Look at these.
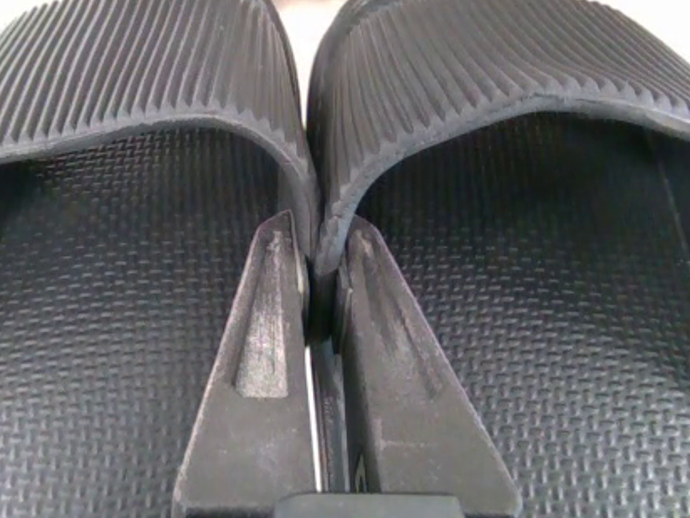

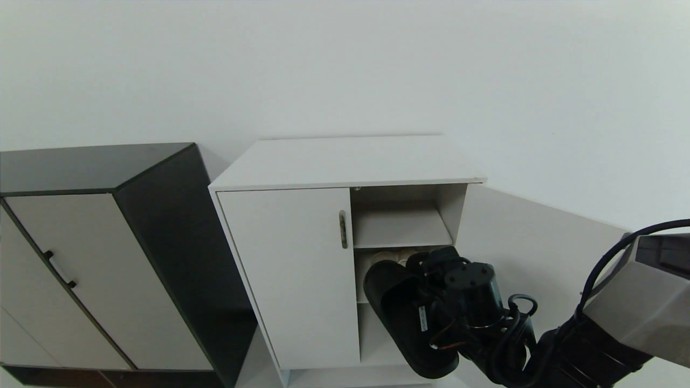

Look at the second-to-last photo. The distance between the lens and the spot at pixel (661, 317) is 13.2 centimeters.
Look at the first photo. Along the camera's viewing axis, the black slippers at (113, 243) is 12.6 centimeters out.
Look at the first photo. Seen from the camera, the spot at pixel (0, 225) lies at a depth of 12.2 centimeters.
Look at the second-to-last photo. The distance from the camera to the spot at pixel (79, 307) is 11.9 centimeters.
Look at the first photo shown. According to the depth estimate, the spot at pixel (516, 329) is 12.8 centimeters from the camera.
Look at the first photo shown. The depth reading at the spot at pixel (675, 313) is 13.2 centimeters.
